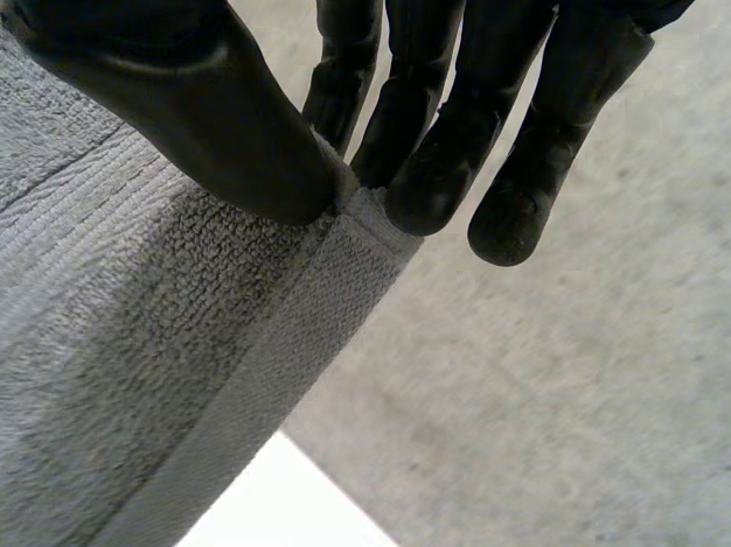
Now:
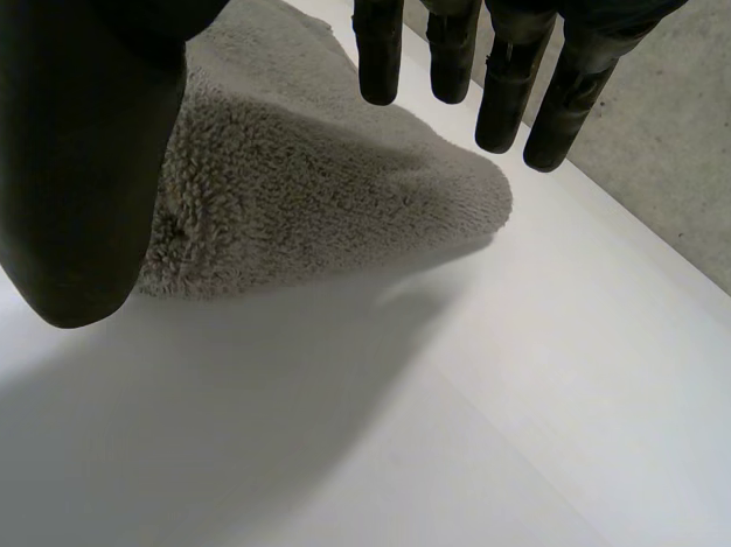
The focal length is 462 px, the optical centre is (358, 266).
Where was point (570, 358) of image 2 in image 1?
out of view
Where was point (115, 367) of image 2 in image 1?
out of view
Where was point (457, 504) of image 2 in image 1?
out of view
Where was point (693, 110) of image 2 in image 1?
[363, 400]
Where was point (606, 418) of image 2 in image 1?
out of view
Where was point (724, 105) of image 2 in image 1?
[381, 399]
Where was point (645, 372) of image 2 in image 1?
out of view
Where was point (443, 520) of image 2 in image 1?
out of view
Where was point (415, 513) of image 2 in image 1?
out of view
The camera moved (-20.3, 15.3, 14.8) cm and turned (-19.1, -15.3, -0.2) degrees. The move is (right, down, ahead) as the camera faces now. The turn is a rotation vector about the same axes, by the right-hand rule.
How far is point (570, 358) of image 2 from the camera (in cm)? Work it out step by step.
Match in image 1: out of view, so can't triangulate
Depth ≈ 23.2 cm
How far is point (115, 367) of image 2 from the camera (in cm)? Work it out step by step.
Match in image 1: out of view, so can't triangulate
Depth ≈ 12.7 cm
